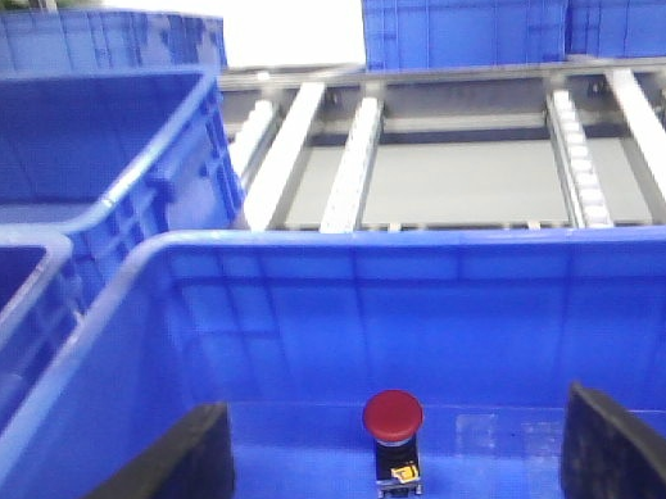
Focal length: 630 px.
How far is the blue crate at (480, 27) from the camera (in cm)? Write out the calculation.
Real size ~ 39.7 cm
Edges: (365, 33), (563, 22)
Size in the image = sqrt((563 - 365)**2 + (33 - 22)**2) = 198 px
Depth = focal length * real size / size in the image = 630 * 39.7 / 198 = 126.3 cm
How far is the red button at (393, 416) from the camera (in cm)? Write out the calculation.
Real size ~ 3.7 cm
Edges: (363, 416), (422, 416)
Size in the image = 422 - 363 = 59 px
Depth = focal length * real size / size in the image = 630 * 3.7 / 59 = 39.5 cm
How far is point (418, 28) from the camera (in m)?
1.283
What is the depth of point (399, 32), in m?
1.289
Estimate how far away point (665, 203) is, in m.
0.661
